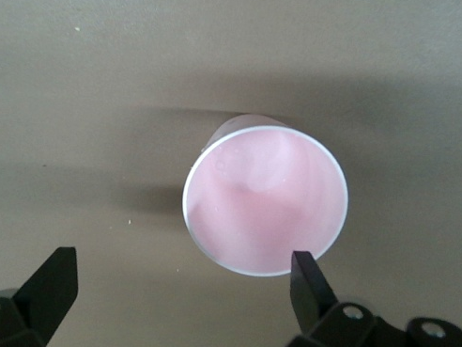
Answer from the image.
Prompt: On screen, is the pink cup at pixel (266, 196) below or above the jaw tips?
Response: Above

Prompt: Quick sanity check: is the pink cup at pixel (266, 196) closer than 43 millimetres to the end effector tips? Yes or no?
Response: No

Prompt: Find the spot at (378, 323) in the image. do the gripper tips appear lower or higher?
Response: Higher

